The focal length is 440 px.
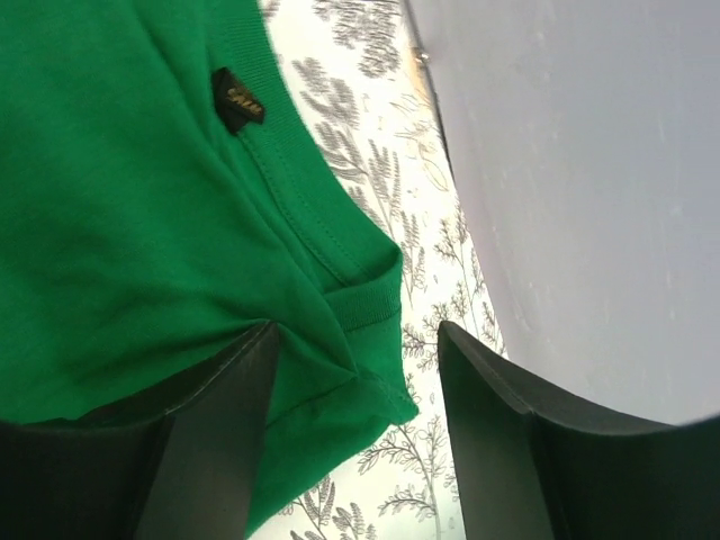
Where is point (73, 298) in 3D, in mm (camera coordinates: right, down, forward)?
(-76, 6, 116)

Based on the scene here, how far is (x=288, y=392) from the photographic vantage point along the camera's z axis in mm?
156

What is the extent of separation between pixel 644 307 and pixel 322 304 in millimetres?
146

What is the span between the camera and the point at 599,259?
0.198 meters

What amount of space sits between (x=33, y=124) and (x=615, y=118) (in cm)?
18.5

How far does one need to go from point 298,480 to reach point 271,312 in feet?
0.210

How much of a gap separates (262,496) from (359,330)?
0.067 meters

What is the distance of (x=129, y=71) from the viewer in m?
0.119

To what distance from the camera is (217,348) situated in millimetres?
138

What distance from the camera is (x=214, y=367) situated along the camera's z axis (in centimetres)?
10.1

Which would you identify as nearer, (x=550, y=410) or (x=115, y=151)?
(x=550, y=410)

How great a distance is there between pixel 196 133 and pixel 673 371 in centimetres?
22.3

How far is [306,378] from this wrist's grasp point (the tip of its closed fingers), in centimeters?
2.7

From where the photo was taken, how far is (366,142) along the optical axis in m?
0.175

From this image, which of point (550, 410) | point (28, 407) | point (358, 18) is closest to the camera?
point (550, 410)

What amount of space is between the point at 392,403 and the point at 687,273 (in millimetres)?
129

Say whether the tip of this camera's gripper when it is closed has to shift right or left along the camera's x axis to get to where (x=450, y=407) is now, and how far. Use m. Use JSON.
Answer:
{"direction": "right", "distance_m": 0.027}

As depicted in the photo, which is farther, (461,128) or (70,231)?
(461,128)

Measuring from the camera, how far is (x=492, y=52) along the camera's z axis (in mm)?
182

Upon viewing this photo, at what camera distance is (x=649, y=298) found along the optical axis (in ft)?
0.627

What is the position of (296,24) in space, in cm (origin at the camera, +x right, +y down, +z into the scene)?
(-2.2, -8.7, 15.1)

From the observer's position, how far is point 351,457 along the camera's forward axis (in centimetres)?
17.8

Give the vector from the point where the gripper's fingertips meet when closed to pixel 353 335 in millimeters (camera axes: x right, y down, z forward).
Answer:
(-1, 3, 14)

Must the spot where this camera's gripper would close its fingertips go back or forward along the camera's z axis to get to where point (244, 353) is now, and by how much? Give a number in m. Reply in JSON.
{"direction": "back", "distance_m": 0.038}

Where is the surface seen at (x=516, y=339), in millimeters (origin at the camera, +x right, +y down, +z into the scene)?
(91, 37, 256)

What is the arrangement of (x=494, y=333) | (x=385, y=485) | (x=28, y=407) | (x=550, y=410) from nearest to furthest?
(x=550, y=410), (x=28, y=407), (x=385, y=485), (x=494, y=333)

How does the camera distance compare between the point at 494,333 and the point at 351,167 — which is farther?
the point at 494,333
